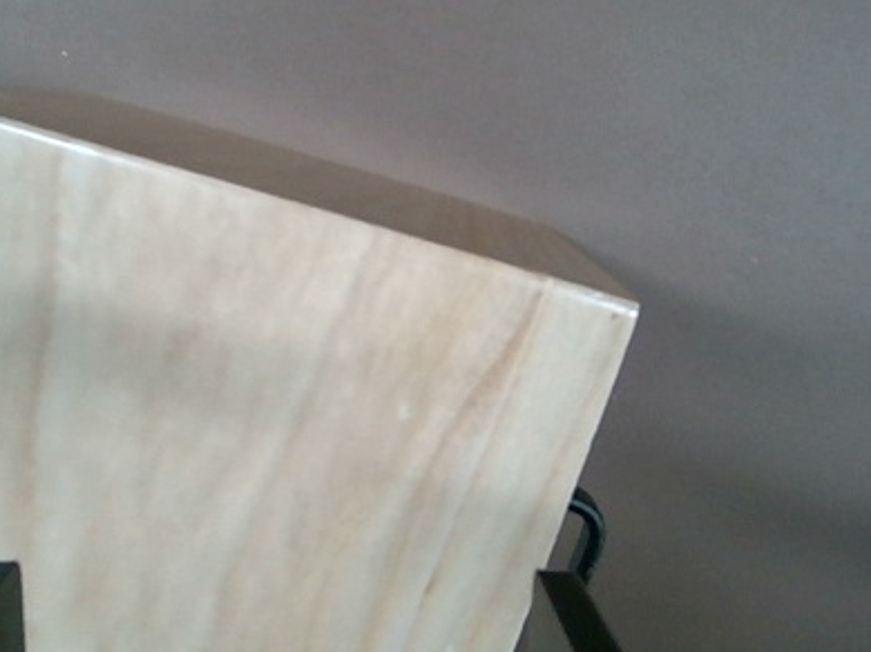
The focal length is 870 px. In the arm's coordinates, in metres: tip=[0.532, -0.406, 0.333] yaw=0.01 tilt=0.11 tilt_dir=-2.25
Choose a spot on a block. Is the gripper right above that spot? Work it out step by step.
Block: at (264, 398)
Going straight down, the gripper lands at: (327, 414)
Offset right in the picture ~ -0.021 m
Offset up in the picture ~ 0.005 m
Picture right, in the arm's axes = (cos(yaw), sin(yaw)) = (cos(0.01), sin(0.01)) = (1.000, 0.010)
Picture up, in the arm's axes = (-sin(yaw), cos(yaw)) = (-0.010, 1.000)
Move = offset right * picture right + offset up * picture up = -0.021 * (1.000, 0.010) + 0.005 * (-0.010, 1.000) = (-0.021, 0.005) m
Target = tip + move = (0.532, -0.406) + (-0.021, 0.005) = (0.511, -0.401) m
Length of the move = sqrt((-0.021)**2 + 0.005**2) = 0.022 m
Lined up (within 0.02 m)? 0.022 >= 0.02, so no
